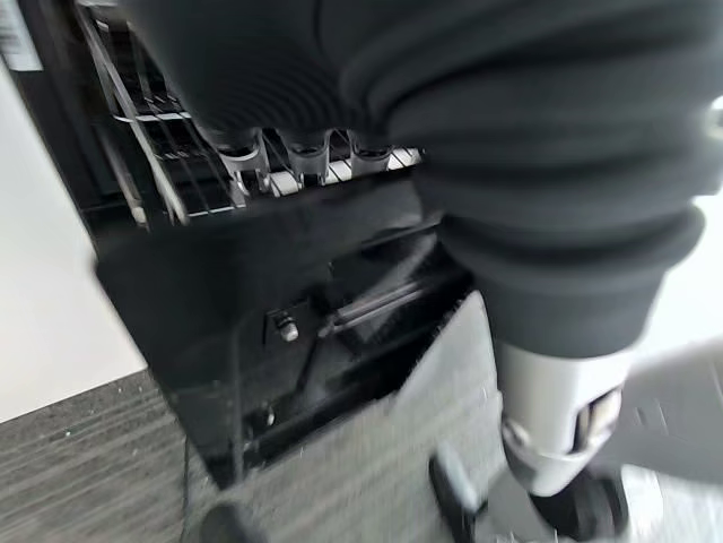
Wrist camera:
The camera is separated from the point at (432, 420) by 30.1 inches.
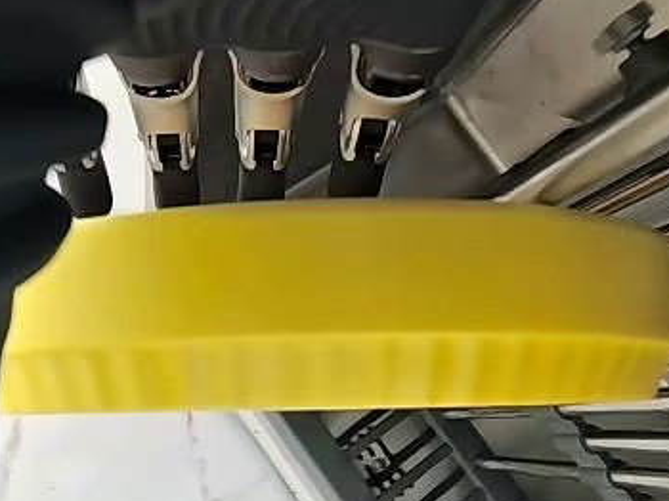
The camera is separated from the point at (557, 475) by 12.2 inches.
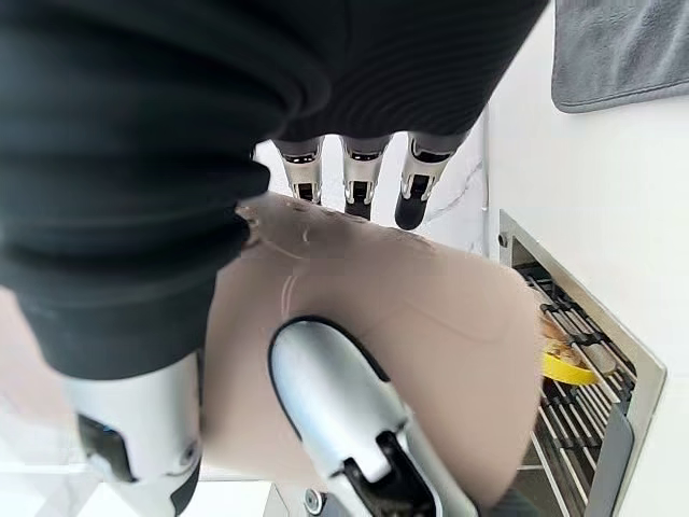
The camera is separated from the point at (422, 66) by 2.4 inches.
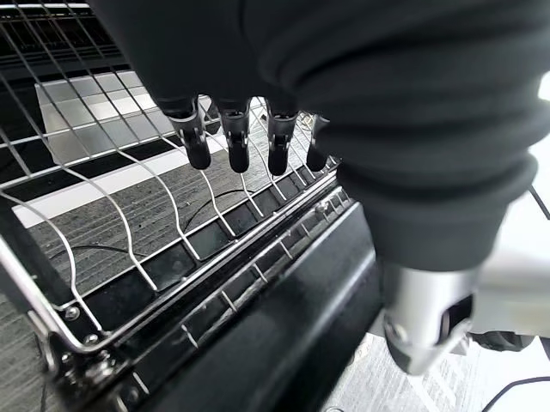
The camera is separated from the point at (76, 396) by 5.4 inches.
